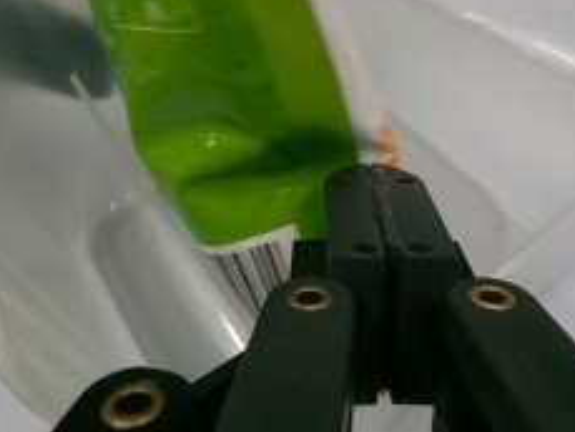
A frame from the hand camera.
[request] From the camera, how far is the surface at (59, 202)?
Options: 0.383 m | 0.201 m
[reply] 0.201 m
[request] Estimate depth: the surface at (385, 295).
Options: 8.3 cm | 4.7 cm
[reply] 8.3 cm
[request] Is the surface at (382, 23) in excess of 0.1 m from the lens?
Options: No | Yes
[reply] Yes
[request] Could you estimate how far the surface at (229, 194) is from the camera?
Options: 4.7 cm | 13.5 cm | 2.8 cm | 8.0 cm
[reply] 13.5 cm
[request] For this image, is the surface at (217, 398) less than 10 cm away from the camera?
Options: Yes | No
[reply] Yes
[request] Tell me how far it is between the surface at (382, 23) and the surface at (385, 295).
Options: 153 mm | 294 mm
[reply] 153 mm
